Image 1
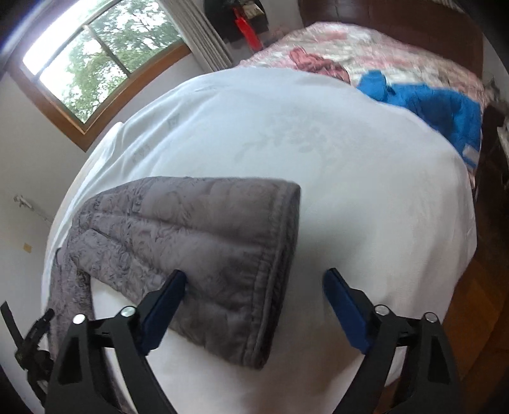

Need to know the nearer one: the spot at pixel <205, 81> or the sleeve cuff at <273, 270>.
sleeve cuff at <273, 270>
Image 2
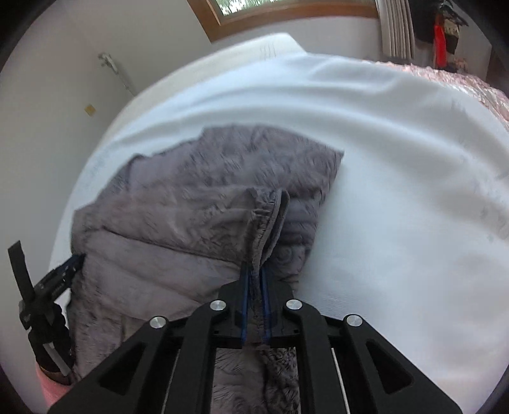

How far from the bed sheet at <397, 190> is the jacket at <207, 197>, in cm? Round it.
17
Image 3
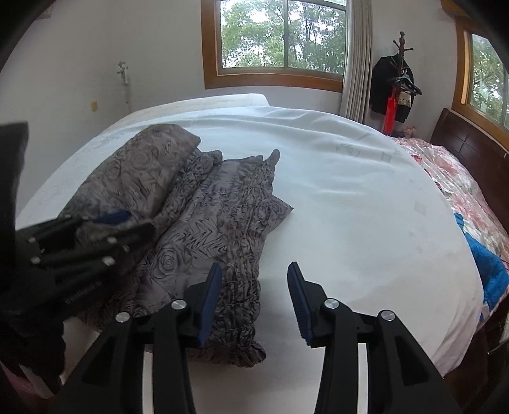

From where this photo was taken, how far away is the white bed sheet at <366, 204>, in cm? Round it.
24
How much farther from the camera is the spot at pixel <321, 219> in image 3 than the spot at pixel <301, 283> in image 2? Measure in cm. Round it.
9
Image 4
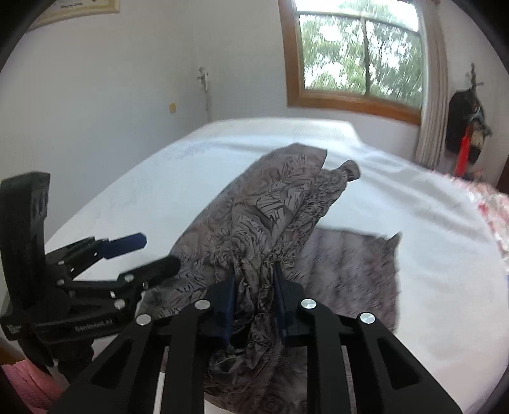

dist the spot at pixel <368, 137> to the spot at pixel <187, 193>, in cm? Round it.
190
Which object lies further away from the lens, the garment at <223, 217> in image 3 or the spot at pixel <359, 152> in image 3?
spot at pixel <359, 152> in image 3
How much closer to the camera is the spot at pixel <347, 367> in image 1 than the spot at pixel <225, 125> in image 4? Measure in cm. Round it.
103
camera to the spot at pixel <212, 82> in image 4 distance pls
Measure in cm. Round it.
173
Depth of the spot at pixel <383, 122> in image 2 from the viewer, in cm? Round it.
16
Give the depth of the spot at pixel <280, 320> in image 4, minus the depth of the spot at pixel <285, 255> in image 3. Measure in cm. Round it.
-12
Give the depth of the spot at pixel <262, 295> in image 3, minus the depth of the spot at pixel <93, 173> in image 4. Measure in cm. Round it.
-82
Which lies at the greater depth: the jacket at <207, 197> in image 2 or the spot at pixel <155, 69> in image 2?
spot at pixel <155, 69> in image 2
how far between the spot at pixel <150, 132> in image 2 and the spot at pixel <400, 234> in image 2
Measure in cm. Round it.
48
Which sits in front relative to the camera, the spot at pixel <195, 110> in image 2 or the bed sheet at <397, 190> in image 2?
bed sheet at <397, 190> in image 2
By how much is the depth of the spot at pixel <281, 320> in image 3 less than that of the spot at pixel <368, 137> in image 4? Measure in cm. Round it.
146
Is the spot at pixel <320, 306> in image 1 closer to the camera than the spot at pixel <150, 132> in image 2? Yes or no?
Yes
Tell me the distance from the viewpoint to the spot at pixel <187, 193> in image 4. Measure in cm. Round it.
45
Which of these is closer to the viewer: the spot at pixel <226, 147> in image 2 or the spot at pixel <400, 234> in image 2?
spot at pixel <400, 234> in image 2
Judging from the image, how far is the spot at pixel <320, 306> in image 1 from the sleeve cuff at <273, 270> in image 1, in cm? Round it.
4
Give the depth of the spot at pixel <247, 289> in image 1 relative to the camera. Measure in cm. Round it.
10
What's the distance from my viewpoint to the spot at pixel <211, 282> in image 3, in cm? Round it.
10
